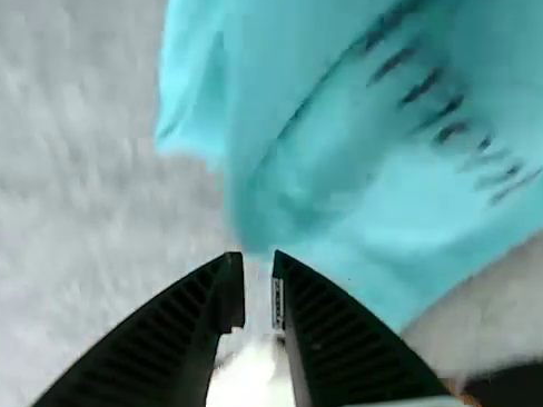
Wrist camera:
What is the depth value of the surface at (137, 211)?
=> About 7 inches.
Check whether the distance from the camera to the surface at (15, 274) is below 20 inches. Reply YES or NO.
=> YES.
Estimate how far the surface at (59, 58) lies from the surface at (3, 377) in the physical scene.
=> About 7 inches.
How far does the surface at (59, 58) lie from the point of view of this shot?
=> About 5 inches.
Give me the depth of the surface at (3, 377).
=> About 9 inches.
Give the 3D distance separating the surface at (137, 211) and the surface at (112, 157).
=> About 1 inch.
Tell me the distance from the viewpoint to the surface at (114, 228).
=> About 7 inches.
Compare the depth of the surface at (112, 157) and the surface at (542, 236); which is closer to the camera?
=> The surface at (112, 157).
